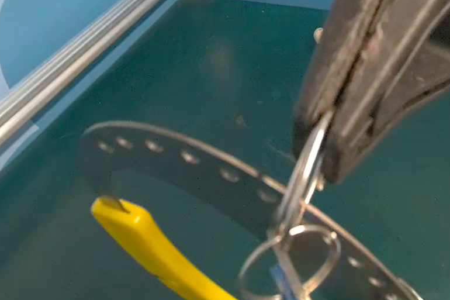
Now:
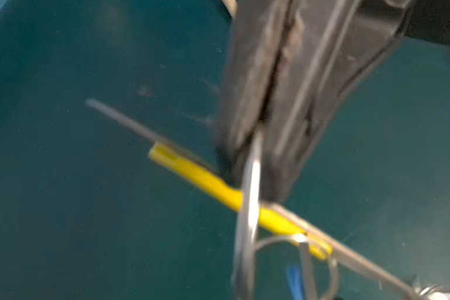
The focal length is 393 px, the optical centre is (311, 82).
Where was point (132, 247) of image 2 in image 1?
[208, 260]
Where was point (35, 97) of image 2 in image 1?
[151, 112]
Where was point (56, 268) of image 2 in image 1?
[141, 264]
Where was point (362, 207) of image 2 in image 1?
[436, 272]
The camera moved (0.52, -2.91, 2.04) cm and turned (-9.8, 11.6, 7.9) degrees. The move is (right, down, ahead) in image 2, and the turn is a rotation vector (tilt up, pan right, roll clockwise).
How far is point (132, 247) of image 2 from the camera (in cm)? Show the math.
In image 1: (208, 260)
Lens distortion: small, but non-square pixels can throw off triangulation
Depth by eye ≈ 38.4 cm
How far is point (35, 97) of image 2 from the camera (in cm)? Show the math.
In image 1: (151, 112)
Lens distortion: small
Without the rotation = (151, 112) rotated by (9.8, -11.6, -7.9) degrees = (51, 74)
Disparity in y = 74 − 97 = -23 px
Pixels from centre = 74 − 82 = -8 px
Depth = (focal length × move down − pixels from centre × move ahead) ÷ disparity = (393 × (-2.91) − (-8) × 2.04) ÷ (-23) = (-1143.63 − (-16.32)) ÷ (-23) = -1127.31 ÷ (-23) = 49.0 cm
